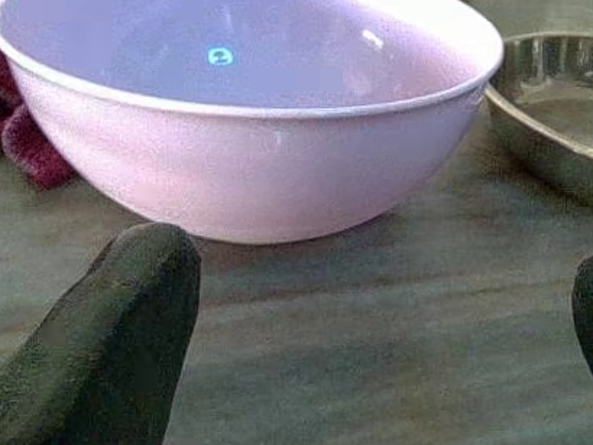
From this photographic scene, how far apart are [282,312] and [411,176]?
5.0 cm

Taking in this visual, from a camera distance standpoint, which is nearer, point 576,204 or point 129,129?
point 129,129

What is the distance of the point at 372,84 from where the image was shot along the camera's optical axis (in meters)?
0.217

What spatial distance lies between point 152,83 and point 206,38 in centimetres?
3.0

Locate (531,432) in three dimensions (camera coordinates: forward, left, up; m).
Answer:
(0.129, -0.054, -0.049)

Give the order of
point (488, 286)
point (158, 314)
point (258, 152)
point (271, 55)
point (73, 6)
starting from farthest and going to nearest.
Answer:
point (271, 55) > point (73, 6) > point (488, 286) > point (258, 152) > point (158, 314)

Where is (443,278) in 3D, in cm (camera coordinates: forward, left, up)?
(17.2, -4.4, -1.7)

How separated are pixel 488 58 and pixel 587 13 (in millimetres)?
331

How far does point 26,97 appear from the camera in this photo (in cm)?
14.6

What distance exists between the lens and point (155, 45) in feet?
0.709

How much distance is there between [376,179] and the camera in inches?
5.57

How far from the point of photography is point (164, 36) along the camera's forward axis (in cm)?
21.9

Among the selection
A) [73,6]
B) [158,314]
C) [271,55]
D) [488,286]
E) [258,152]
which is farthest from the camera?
[271,55]

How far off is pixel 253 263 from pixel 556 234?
0.102m

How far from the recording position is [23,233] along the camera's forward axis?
18.4cm

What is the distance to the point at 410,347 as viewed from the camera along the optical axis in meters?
0.149

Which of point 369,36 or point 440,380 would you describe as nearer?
point 440,380

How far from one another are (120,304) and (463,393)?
0.311 ft

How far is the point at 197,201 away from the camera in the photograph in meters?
0.142

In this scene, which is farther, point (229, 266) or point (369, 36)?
point (369, 36)

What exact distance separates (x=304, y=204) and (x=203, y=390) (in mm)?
50

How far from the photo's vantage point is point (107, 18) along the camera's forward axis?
20.6cm

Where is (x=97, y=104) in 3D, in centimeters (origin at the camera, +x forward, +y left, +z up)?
(12.6, 4.2, 2.5)
